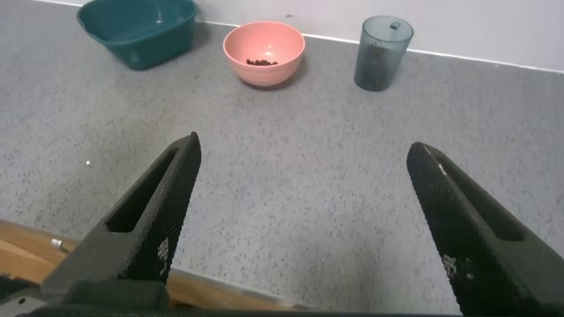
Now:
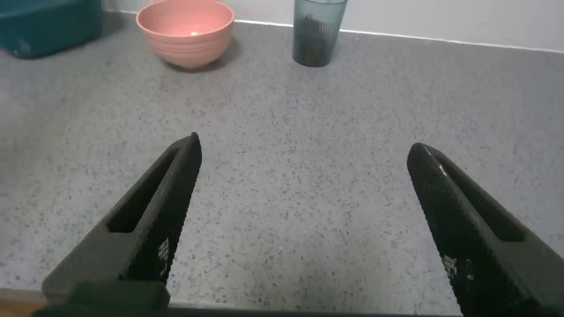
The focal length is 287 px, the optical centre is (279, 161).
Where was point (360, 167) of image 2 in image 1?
[400, 199]
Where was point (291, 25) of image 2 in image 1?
[357, 41]
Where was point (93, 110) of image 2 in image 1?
[187, 122]
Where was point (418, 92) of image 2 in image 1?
[471, 126]
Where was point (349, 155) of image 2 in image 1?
[391, 186]
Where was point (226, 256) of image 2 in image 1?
[281, 260]
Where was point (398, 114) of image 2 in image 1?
[446, 148]
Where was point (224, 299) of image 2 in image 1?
[277, 292]
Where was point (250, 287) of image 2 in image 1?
[297, 287]
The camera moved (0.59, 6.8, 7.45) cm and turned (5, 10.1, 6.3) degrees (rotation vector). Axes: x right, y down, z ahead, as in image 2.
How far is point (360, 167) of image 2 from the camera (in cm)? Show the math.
Match in image 1: (400, 199)
Lens distortion: small
Without the rotation = (400, 199) rotated by (-5, -10.1, -6.3) degrees = (350, 212)
Parallax in y = 212 − 167 = 45 px
Pixels from centre = 212 − 161 = 51 px
Depth = (focal length × move down − pixels from centre × move ahead) ÷ parallax = (287 × 6.8 − 51 × 7.45) ÷ 45 = (1951.6 − 379.95) ÷ 45 = 1571.65 ÷ 45 = 34.9 cm
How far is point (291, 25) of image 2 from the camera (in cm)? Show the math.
Match in image 1: (357, 41)
Lens distortion: small
Without the rotation = (357, 41) rotated by (-5, -10.1, -6.3) degrees = (292, 68)
Parallax in y = 68 − 25 = 43 px
Pixels from centre = 68 − 161 = -93 px
Depth = (focal length × move down − pixels from centre × move ahead) ÷ parallax = (287 × 6.8 − (-93) × 7.45) ÷ 43 = (1951.6 − (-692.85)) ÷ 43 = 2644.45 ÷ 43 = 61.5 cm
